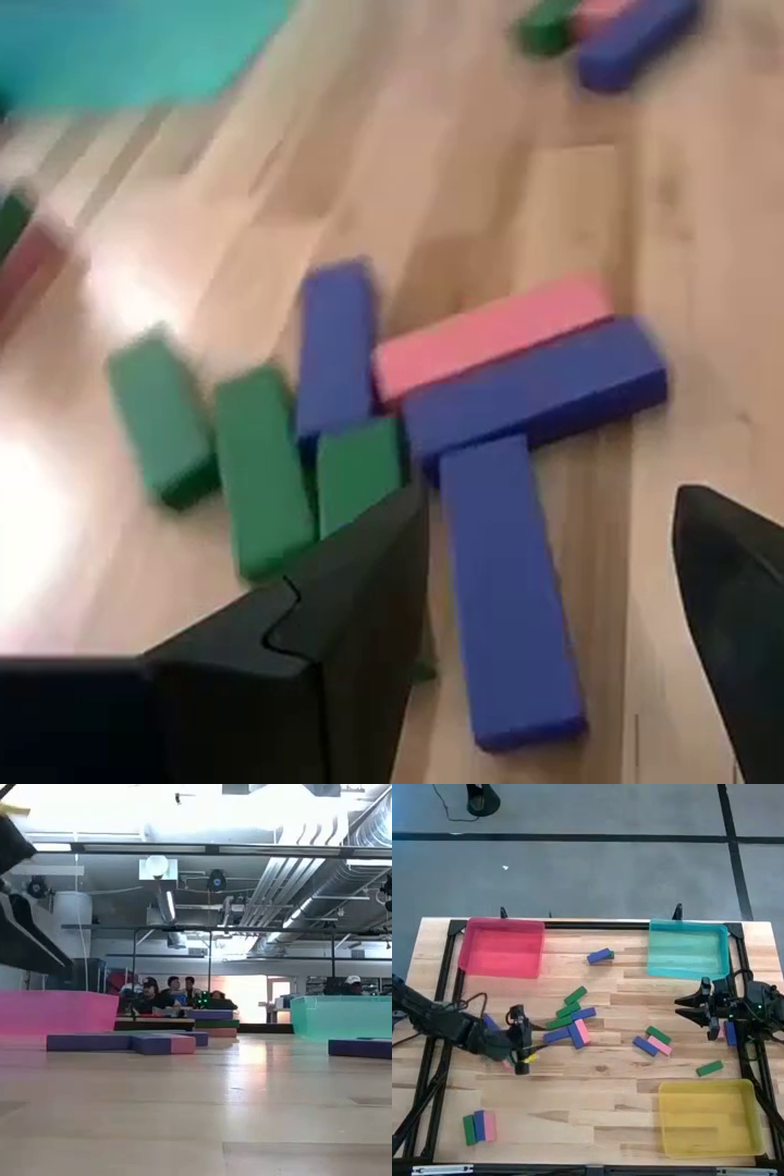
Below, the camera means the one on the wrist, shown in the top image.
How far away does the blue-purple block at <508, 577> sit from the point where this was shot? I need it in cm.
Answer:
17.2
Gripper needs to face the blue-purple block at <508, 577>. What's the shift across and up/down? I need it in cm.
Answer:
left by 0.8, down by 4.5
